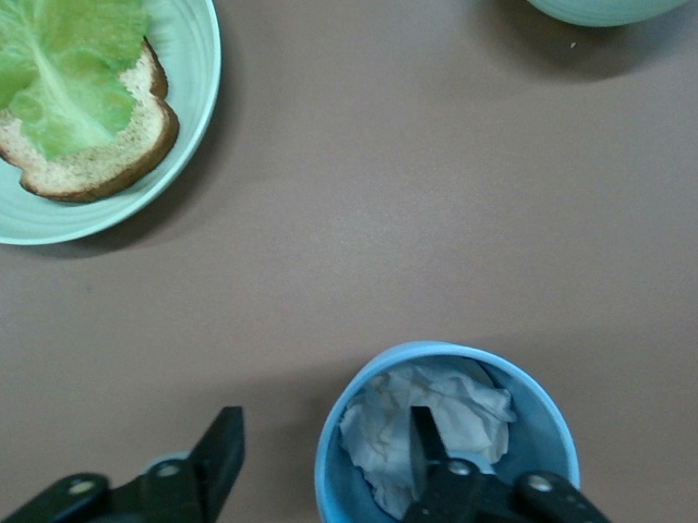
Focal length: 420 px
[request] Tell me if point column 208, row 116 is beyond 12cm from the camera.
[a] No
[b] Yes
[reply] [b]
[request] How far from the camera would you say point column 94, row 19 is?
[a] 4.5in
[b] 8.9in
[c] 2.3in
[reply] [b]
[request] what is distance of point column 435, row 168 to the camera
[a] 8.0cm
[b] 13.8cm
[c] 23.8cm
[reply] [c]
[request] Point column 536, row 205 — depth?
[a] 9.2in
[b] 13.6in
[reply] [a]
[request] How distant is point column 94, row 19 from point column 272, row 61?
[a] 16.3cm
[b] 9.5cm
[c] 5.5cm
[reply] [b]
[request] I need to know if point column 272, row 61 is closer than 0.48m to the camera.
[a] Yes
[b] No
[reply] [a]
